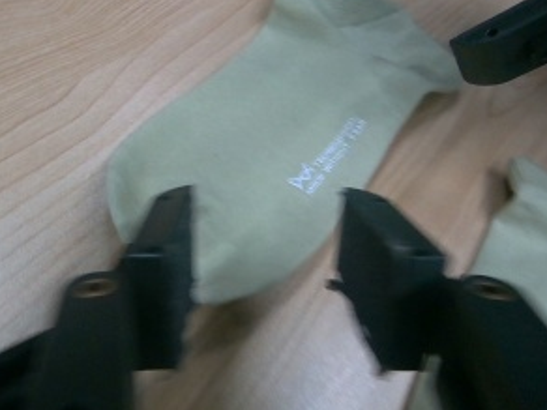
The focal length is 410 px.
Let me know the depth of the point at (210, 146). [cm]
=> 15.4 centimetres
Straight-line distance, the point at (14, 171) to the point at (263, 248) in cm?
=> 8.8 centimetres
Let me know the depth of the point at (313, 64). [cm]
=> 19.1 centimetres
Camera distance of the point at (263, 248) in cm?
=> 14.1 centimetres
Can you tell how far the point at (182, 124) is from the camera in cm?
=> 15.5 centimetres
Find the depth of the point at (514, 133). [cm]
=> 20.6 centimetres
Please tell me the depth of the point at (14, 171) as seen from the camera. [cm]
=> 12.8 centimetres
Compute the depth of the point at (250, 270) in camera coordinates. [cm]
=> 13.6 centimetres
